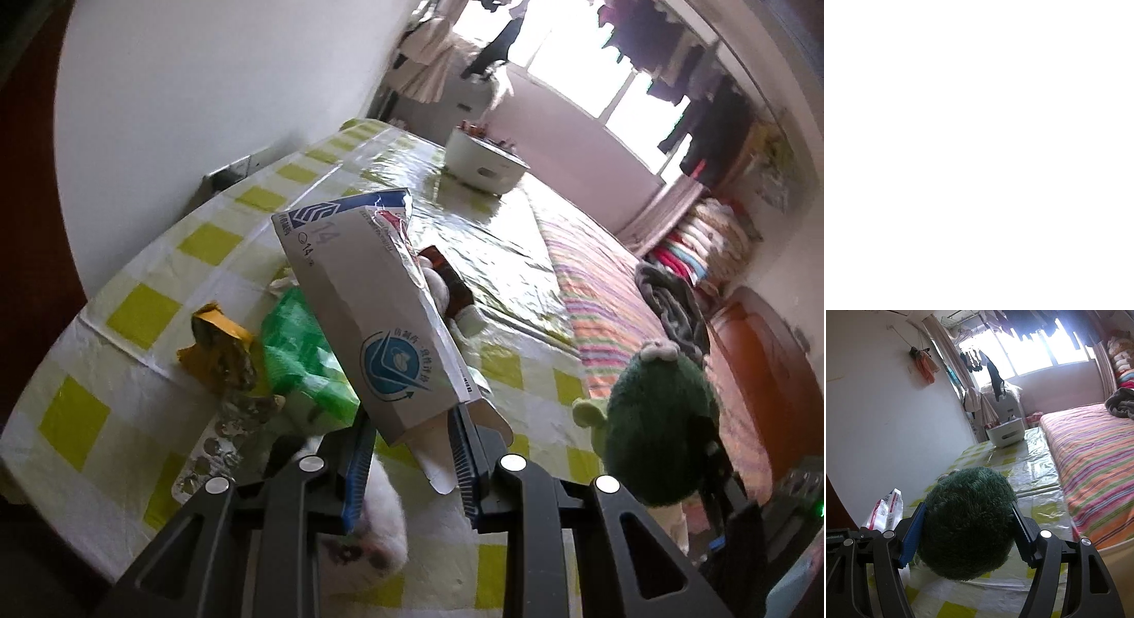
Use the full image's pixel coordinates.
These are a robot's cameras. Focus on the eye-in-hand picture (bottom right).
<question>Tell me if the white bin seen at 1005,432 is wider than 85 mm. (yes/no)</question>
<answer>yes</answer>
